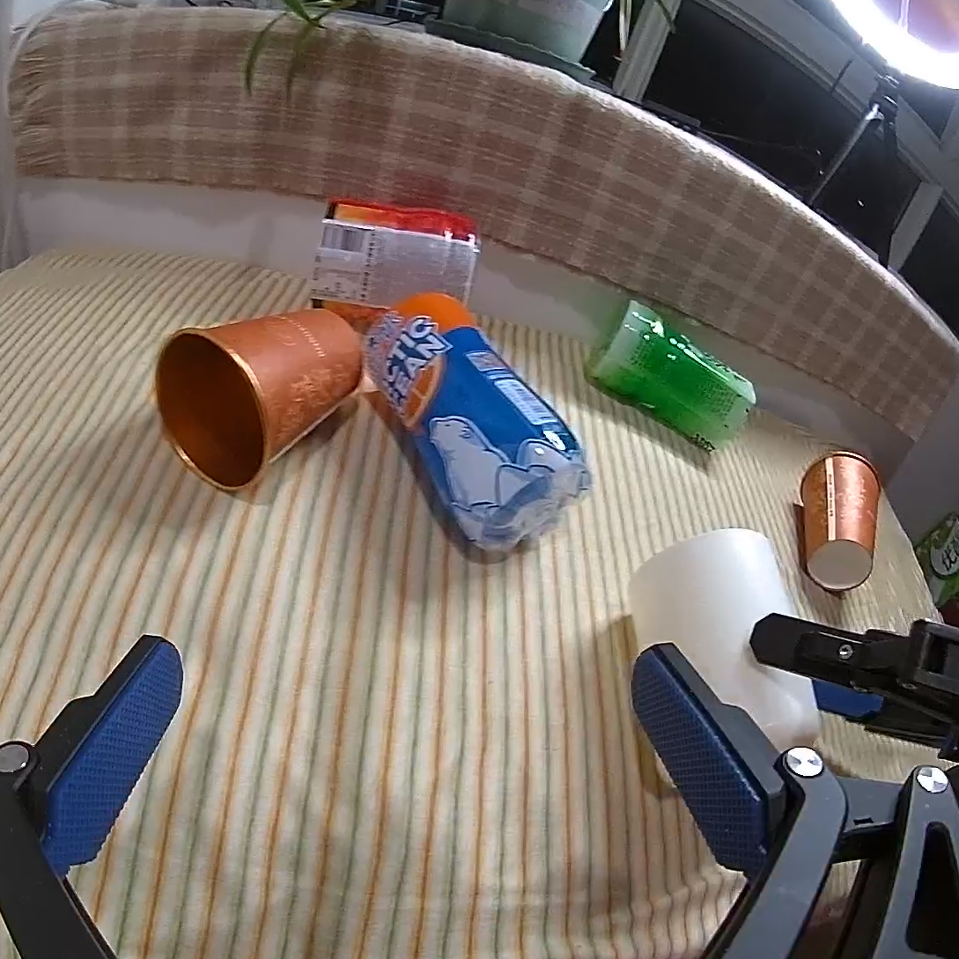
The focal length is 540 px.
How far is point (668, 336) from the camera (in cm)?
33.6
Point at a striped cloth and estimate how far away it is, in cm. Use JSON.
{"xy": [313, 639], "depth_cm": 20.6}
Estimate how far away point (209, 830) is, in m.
0.149
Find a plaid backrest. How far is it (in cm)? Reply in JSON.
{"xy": [490, 155], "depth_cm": 30.6}
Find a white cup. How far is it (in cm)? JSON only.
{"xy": [719, 617], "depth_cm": 17.9}
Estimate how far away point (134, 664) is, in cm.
9.3
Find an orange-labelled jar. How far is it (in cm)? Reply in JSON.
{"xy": [479, 426], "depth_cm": 22.3}
